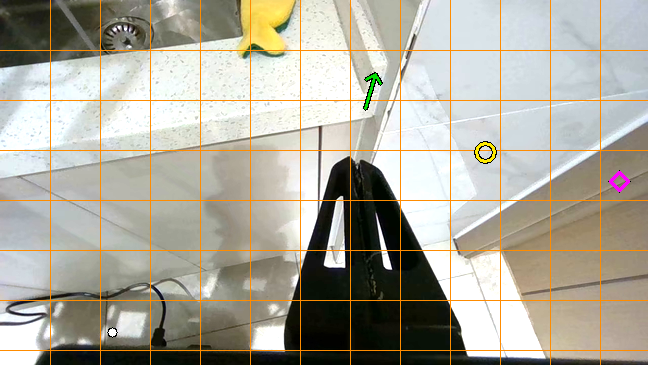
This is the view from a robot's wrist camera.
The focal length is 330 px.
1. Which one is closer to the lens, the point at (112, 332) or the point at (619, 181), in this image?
point at (619, 181)
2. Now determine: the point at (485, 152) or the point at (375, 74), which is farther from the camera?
point at (485, 152)
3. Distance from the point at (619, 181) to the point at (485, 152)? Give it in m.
0.232
